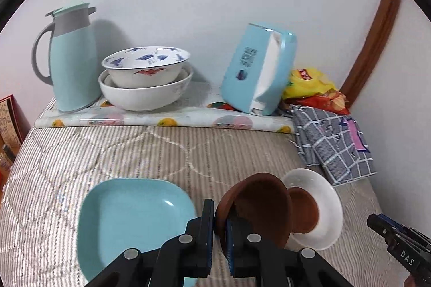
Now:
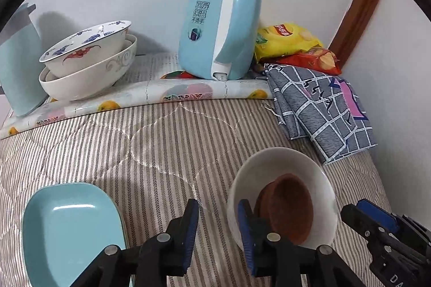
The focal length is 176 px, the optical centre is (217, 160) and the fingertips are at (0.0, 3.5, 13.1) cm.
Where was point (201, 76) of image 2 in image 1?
[241, 109]
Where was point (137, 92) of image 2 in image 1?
[194, 115]
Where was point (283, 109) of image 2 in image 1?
[303, 142]
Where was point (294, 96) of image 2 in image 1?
[312, 133]
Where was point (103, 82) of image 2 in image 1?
[166, 101]
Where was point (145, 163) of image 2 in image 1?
[202, 173]
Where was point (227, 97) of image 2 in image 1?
[261, 129]
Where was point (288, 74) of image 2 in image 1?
[309, 114]
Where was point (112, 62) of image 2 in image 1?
[177, 86]
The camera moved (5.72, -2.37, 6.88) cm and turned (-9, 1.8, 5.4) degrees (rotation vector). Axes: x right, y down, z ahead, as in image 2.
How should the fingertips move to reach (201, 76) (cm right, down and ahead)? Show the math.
In image 1: (241, 109)
Lens distortion: too large to triangulate
Estimated depth ≈ 28.6 cm
Right of the camera ≈ -3.0 cm
Down from the camera ≈ -14.9 cm
Offset = (right, down, depth) - fingertips = (-3.0, -14.9, 28.6) - (0.0, 3.5, 13.1) = (-3.0, -18.4, 15.5) cm
Between the fingers? no
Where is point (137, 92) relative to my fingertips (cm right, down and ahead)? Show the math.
In image 1: (194, 115)
Lens distortion: too large to triangulate
Estimated depth ≈ 22.9 cm
Right of the camera ≈ -12.1 cm
Down from the camera ≈ -10.2 cm
Offset = (right, down, depth) - fingertips = (-12.1, -10.2, 22.9) - (0.0, 3.5, 13.1) = (-12.1, -13.7, 9.8) cm
Between the fingers? no
